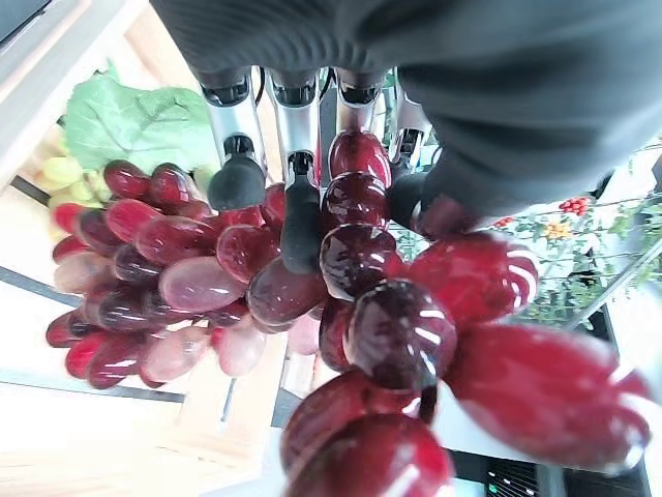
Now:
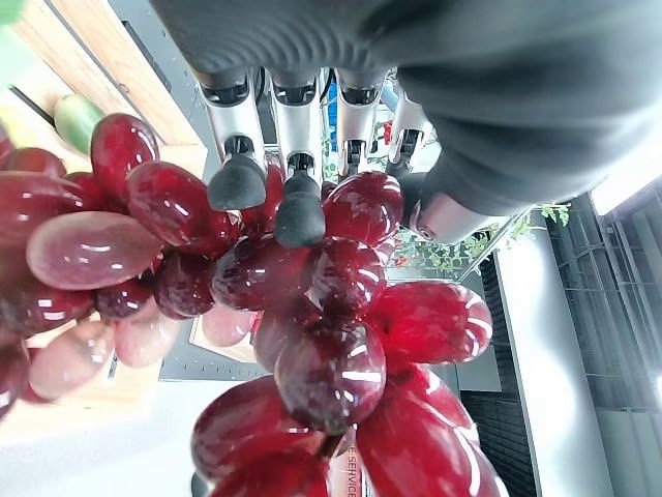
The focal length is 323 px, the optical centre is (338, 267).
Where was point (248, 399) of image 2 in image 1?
on the gripper
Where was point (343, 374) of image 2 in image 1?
moved
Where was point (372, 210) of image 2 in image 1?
moved
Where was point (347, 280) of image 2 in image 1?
moved
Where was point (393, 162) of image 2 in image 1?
on the gripper
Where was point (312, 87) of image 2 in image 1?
on the gripper
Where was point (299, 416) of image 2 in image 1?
on the gripper
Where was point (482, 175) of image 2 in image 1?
on the gripper
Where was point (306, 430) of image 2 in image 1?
on the gripper
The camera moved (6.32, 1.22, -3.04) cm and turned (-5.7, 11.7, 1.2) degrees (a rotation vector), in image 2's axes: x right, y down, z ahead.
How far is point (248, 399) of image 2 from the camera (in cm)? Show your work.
Same point in image 1: it moves with the camera, so can't triangulate
Depth ≈ 9.0 cm
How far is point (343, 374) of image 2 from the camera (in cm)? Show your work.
Same point in image 1: it moved, so can't triangulate
Depth ≈ 7.3 cm
